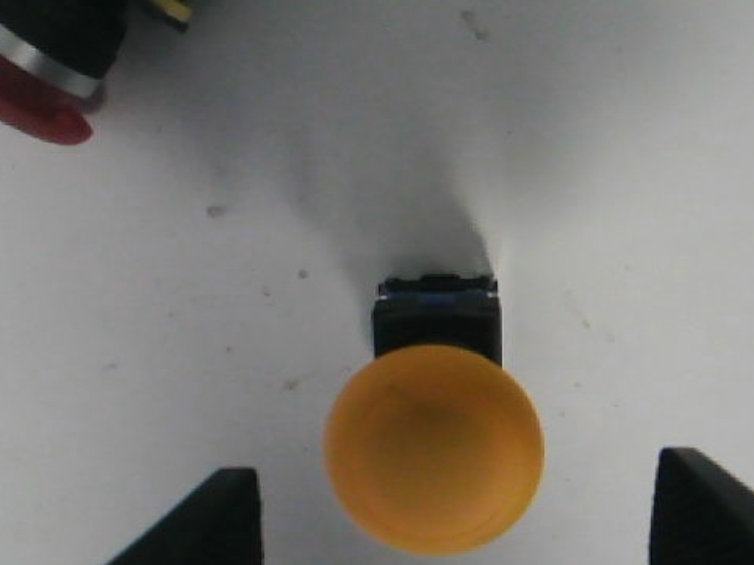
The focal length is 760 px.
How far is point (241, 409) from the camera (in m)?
0.212
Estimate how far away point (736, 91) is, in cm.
19.4
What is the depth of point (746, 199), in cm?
20.0
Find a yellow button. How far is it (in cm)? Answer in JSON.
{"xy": [434, 437], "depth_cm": 13.0}
